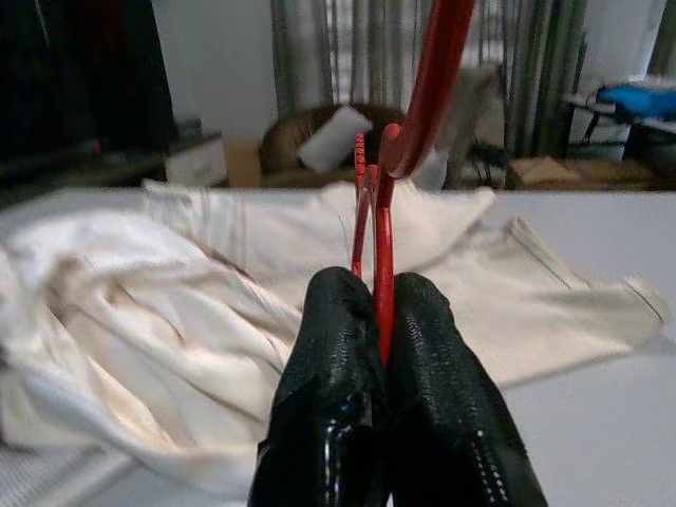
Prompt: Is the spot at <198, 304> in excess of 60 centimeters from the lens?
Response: nope

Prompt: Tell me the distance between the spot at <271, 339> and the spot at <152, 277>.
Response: 9.9 centimeters

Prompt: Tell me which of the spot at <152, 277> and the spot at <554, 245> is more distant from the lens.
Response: the spot at <554, 245>

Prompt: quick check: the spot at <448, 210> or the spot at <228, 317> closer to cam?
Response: the spot at <228, 317>

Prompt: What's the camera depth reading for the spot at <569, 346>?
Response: 34.2 centimeters

